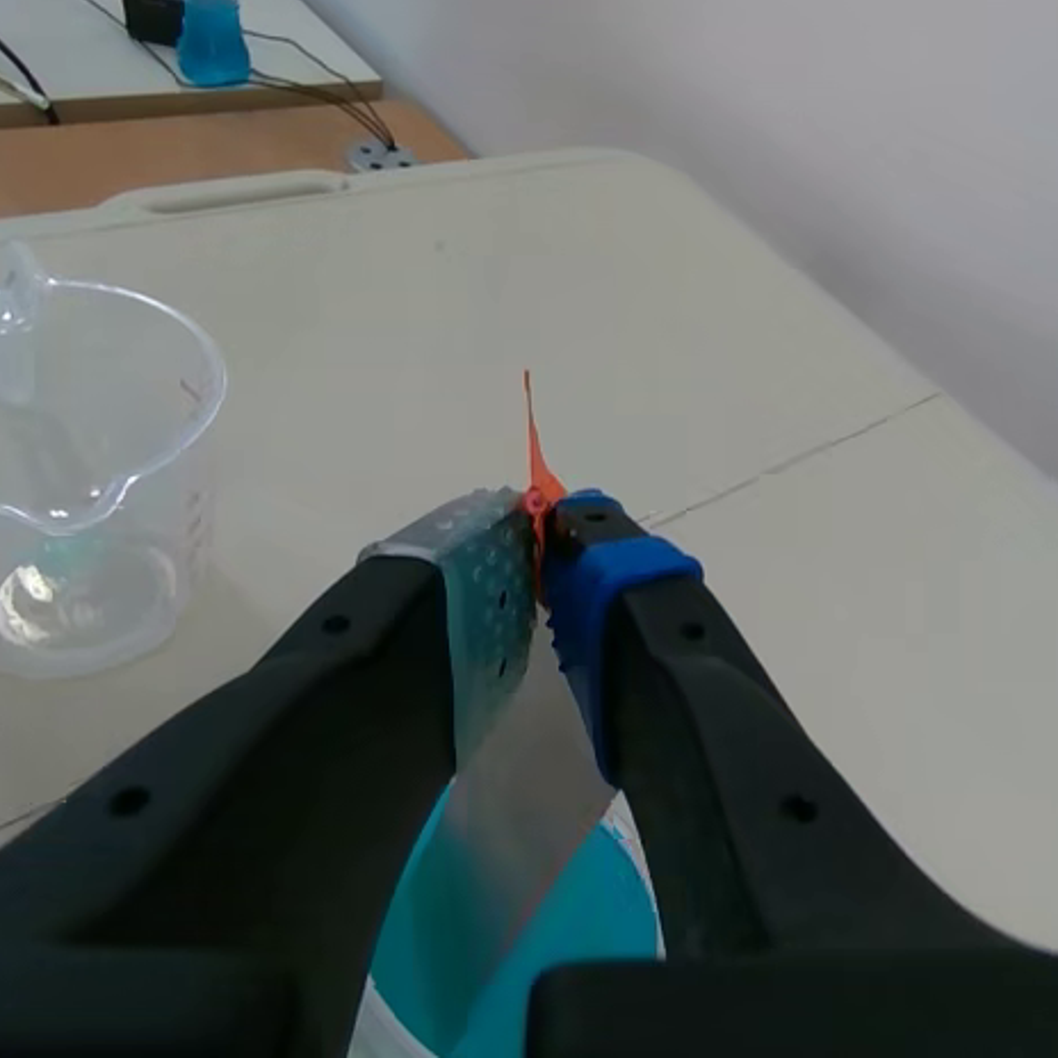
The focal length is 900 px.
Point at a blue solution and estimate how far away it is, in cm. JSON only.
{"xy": [210, 44], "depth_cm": 87.7}
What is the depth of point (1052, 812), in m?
0.335
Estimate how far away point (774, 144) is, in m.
0.678
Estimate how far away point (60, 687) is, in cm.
26.4
